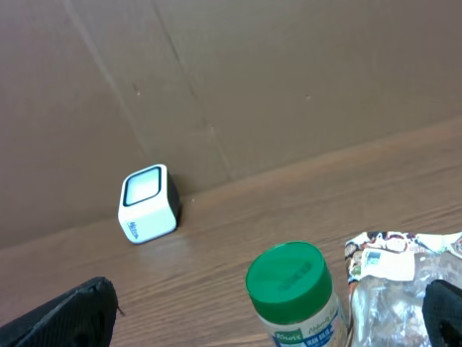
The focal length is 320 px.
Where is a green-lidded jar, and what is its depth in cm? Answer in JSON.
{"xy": [288, 278], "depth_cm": 24.1}
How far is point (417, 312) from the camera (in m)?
0.241
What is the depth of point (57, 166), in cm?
67.4
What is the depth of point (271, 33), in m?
0.529
